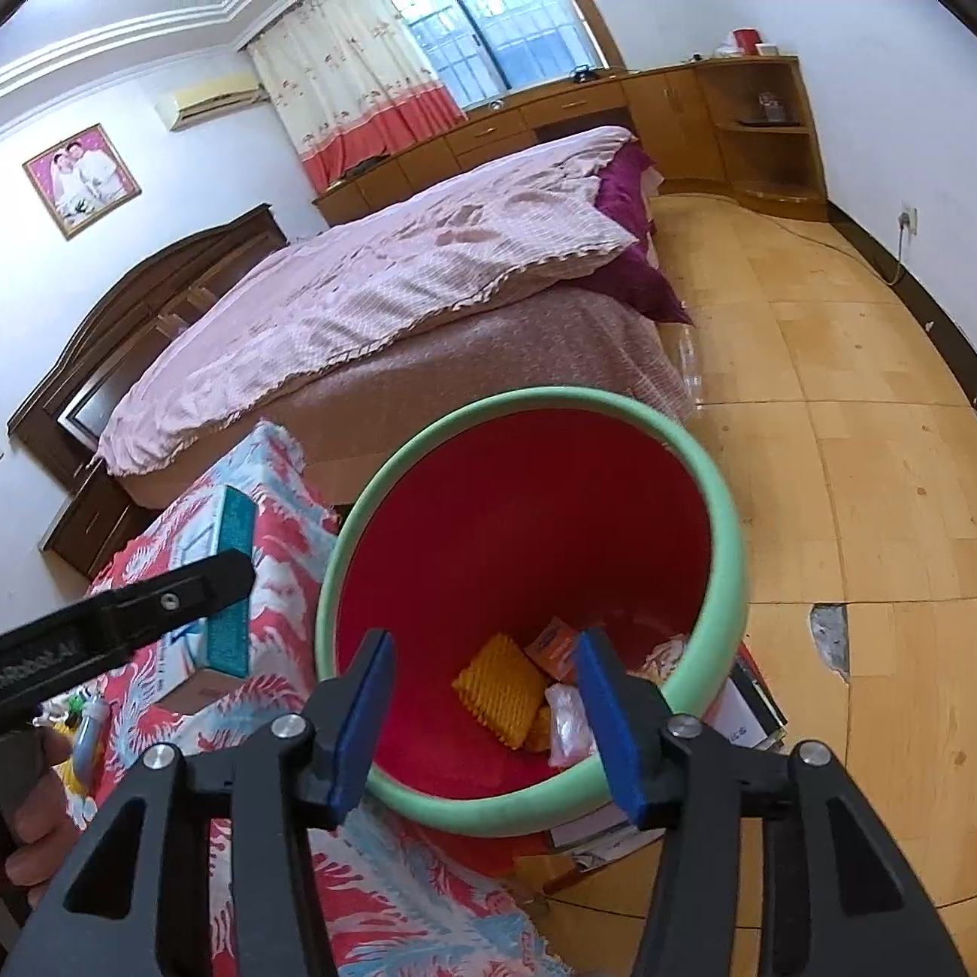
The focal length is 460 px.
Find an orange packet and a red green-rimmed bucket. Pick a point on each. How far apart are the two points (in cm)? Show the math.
Orange packet: at (550, 649), depth ≈ 40.0 cm
Red green-rimmed bucket: at (571, 503), depth ≈ 32.2 cm
Offset in the image plane ≈ 12.7 cm
Depth offset = 40.0 - 32.2 = 7.8 cm
Straight-line distance = sqrt(offset in the image plane^2 + depth offset^2) = sqrt(12.7^2 + 7.8^2) = 14.9 cm
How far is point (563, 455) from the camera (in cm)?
29.1
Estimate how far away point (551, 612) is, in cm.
41.3
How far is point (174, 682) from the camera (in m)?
0.131
